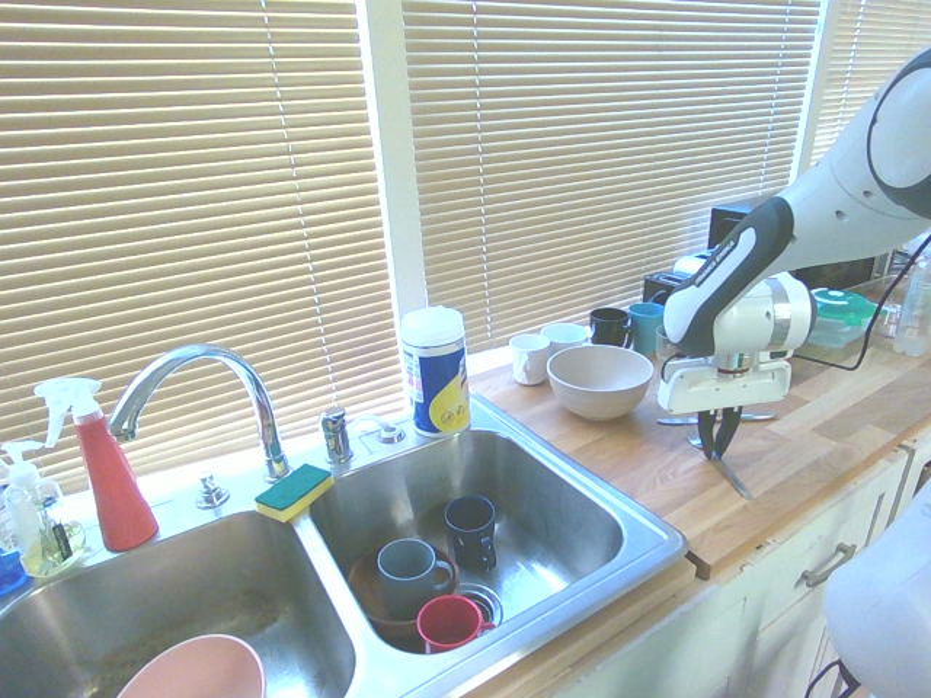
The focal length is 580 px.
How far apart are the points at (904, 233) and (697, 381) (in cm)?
37.8
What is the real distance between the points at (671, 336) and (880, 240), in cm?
25.5
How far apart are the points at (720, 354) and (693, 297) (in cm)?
9.1
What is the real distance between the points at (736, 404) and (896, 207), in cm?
44.7
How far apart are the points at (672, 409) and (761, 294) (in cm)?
22.7
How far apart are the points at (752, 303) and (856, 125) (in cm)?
25.4
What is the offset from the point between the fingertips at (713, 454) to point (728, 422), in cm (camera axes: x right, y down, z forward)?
0.9, -5.5, -3.2
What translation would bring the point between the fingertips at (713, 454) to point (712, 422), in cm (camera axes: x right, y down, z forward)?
-1.9, -5.6, -3.9
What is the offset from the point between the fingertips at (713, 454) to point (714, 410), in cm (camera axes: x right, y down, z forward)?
-1.8, -7.5, -4.6
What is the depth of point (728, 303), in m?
0.643
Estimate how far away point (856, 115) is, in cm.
48.2
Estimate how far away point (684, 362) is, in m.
0.843
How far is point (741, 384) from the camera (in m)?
0.856
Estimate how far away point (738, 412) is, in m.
0.883
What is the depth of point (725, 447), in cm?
90.5
